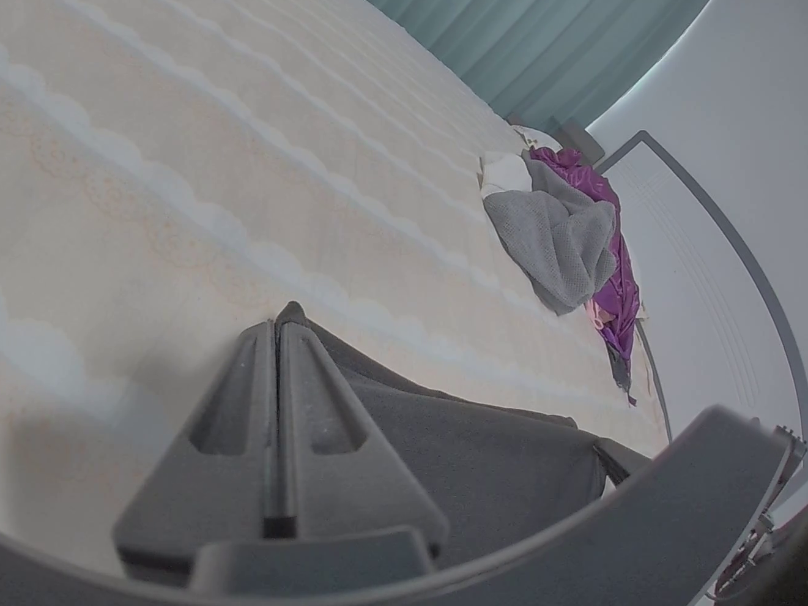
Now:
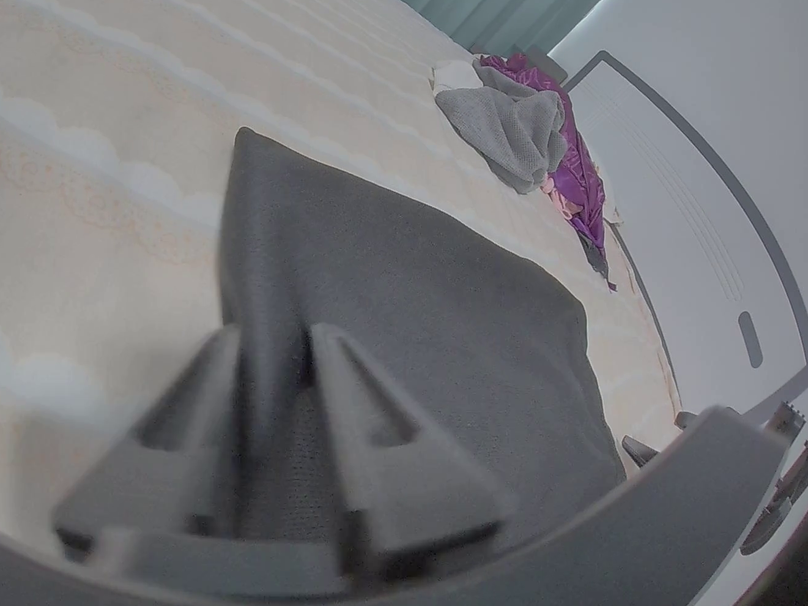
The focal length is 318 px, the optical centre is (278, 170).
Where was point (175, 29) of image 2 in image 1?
[193, 130]
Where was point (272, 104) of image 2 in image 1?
[305, 255]
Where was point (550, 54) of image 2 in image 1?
[589, 129]
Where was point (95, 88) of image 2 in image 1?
[64, 244]
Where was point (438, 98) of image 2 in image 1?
[488, 203]
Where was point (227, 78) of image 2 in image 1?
[251, 215]
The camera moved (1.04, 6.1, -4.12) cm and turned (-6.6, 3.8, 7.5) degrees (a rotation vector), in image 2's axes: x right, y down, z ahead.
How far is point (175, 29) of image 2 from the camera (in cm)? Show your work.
In image 1: (193, 130)
Lens distortion: too large to triangulate
Depth ≈ 19.1 cm
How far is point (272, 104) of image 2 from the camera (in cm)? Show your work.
In image 1: (305, 255)
Lens distortion: small
Without the rotation = (305, 255) rotated by (6.6, -3.8, -7.5) degrees = (292, 214)
Parallax in y = 214 - 104 = 110 px
Pixels from centre = 214 - 170 = 44 px
Depth = (focal length × move down - pixels from centre × move ahead) / parallax = (318 × 6.1 - 44 × (-4.12)) / 110 = (1939.8 - (-181.28)) / 110 = 2121.08 / 110 = 19.3 cm
